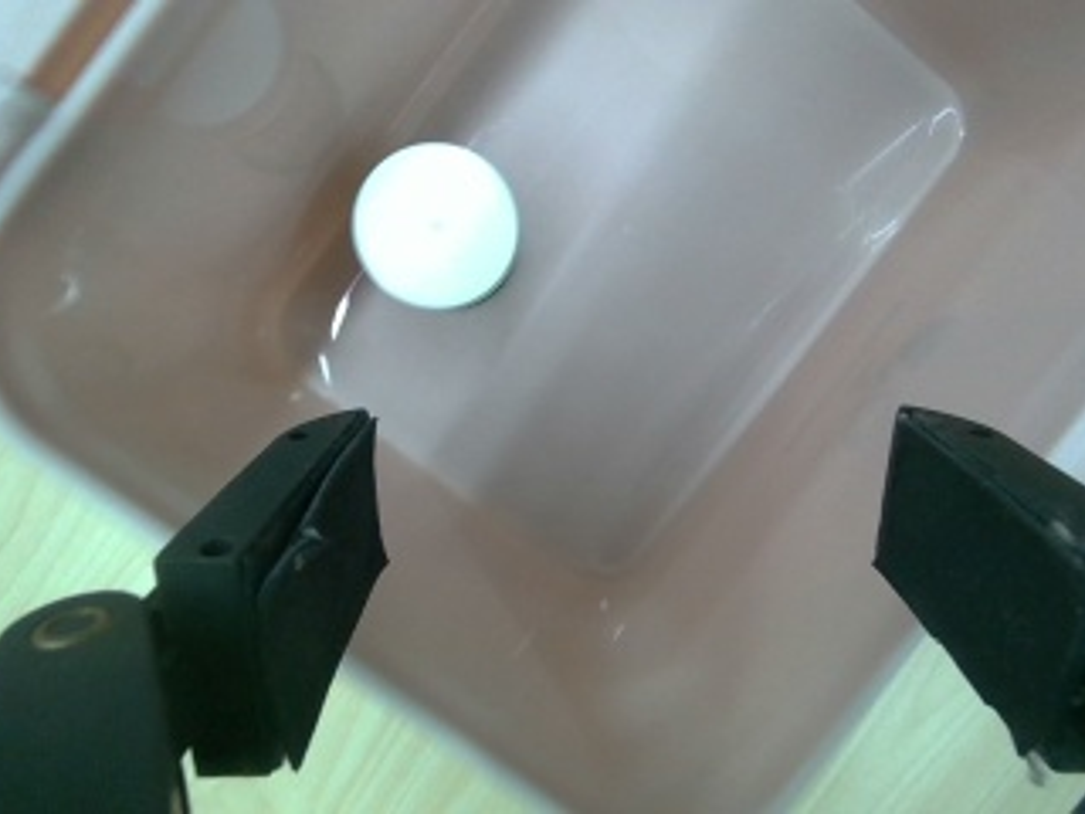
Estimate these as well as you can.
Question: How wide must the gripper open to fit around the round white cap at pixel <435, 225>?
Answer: 0.041 m

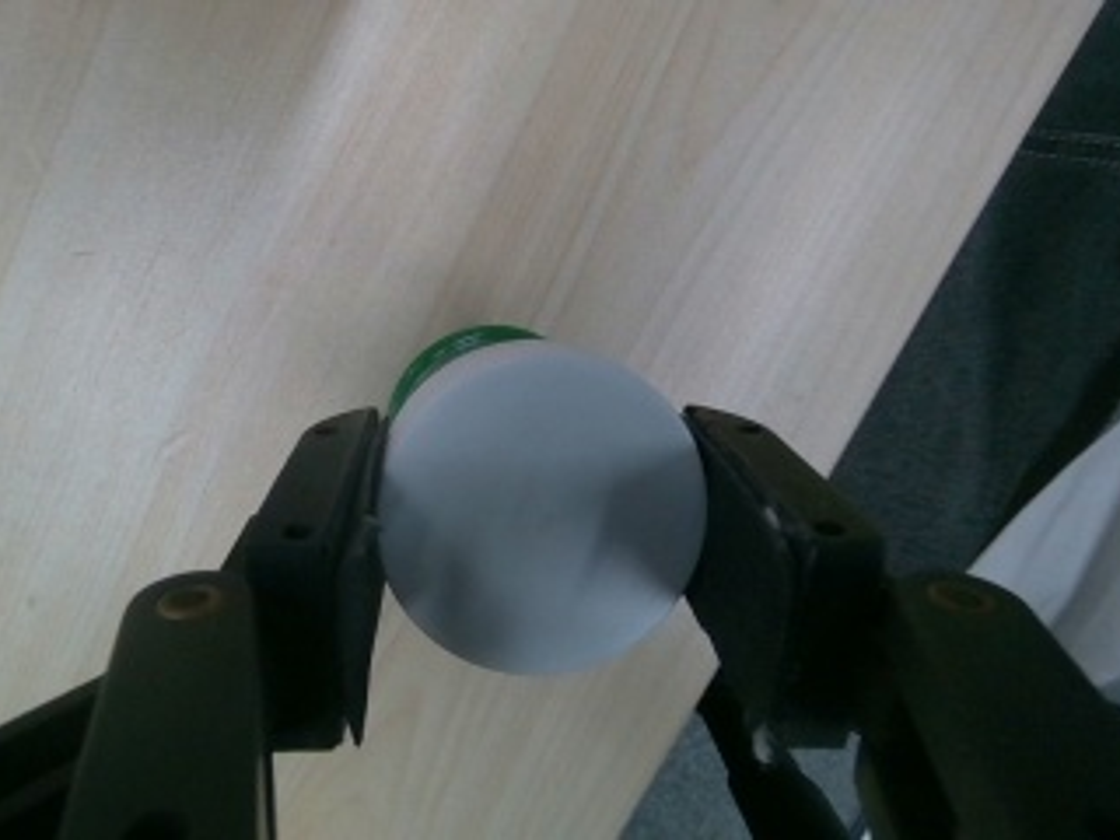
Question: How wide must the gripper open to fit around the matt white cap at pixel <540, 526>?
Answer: 0.040 m

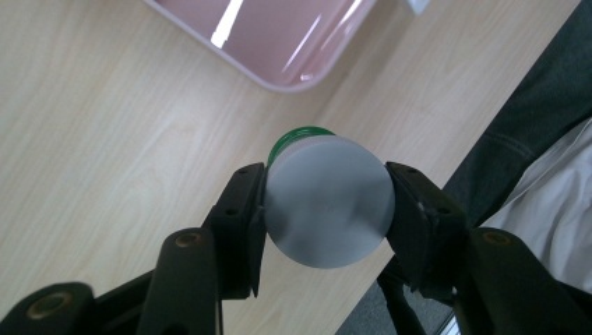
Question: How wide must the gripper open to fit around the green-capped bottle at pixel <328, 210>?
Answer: 0.040 m

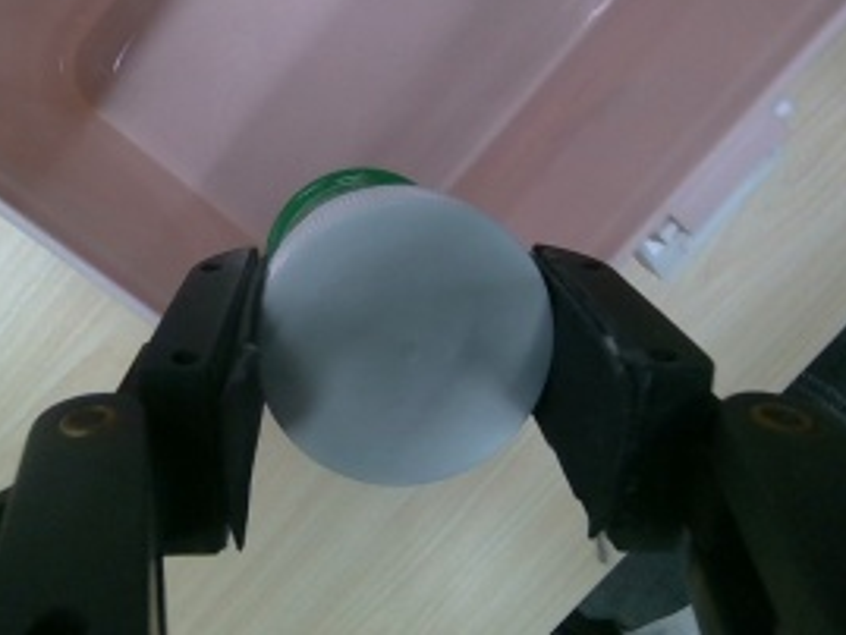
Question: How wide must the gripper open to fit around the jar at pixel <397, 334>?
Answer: 0.040 m

